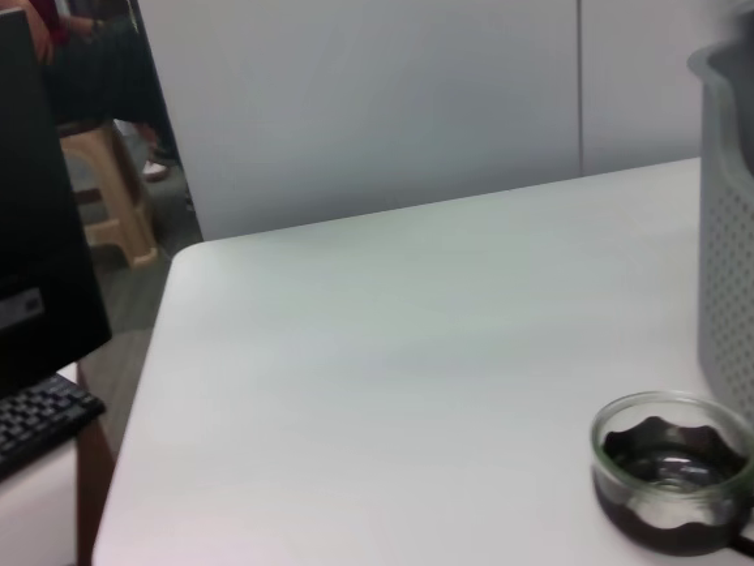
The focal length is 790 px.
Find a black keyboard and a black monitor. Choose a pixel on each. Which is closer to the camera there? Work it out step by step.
Black keyboard: at (4, 436), depth ≈ 83.2 cm
Black monitor: at (25, 311), depth ≈ 75.4 cm
Comparison: 75.4 < 83.2
Closer to the camera: black monitor
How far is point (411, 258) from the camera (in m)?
0.671
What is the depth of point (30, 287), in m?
0.750
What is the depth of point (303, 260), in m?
0.697
